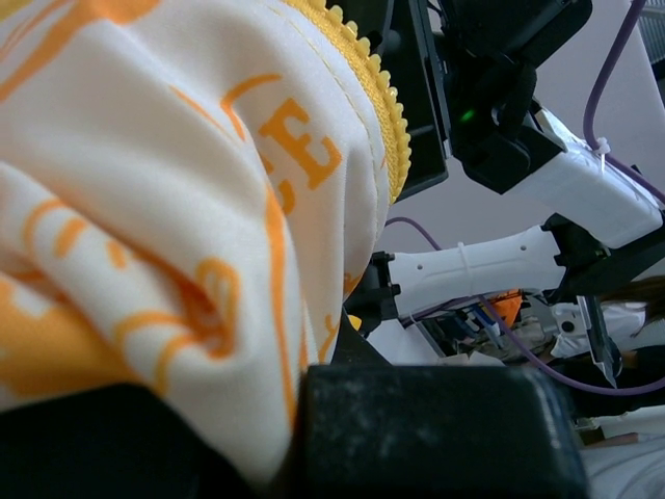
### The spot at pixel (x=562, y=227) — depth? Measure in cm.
45.7 centimeters

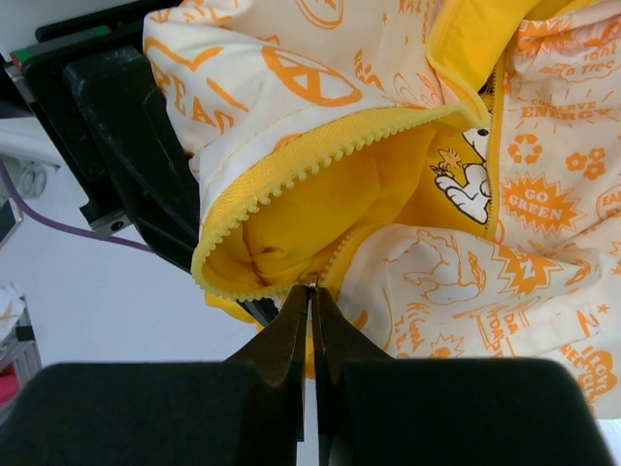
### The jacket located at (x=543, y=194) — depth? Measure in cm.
35.3 centimeters

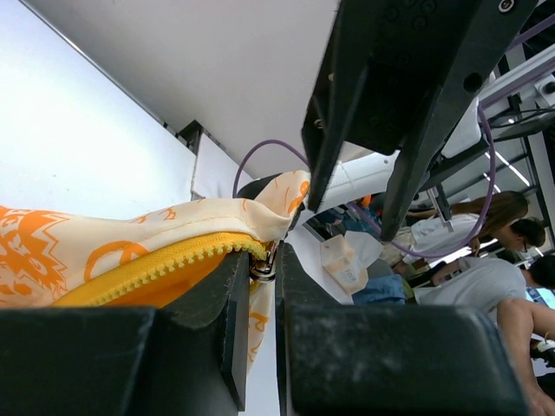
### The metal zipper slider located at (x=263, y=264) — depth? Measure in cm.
13.7 centimeters

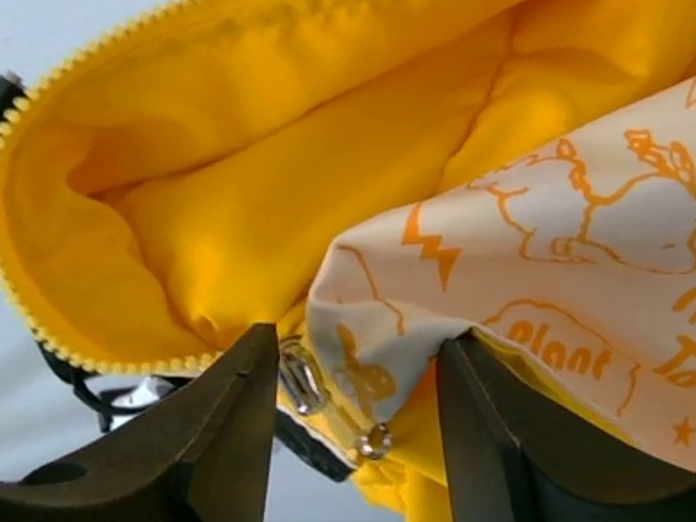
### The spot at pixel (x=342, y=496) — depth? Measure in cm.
113.7 centimeters

